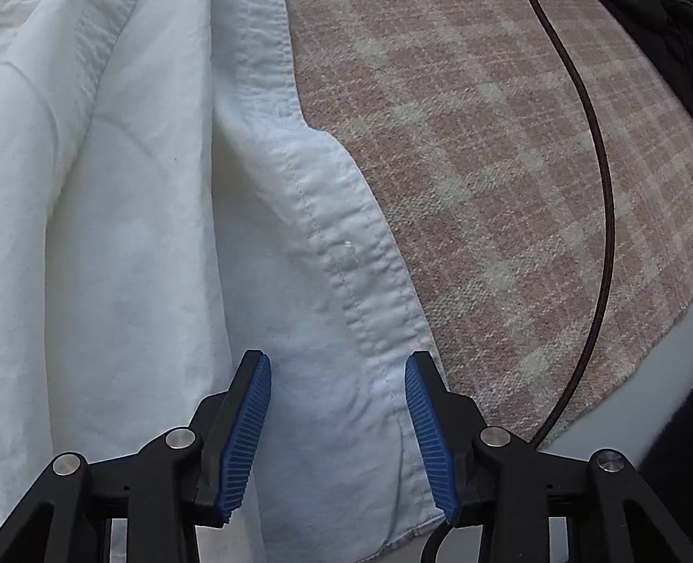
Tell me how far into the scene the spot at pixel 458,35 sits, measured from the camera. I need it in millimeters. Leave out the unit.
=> 179
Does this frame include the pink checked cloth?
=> yes
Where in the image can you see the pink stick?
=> not in the image
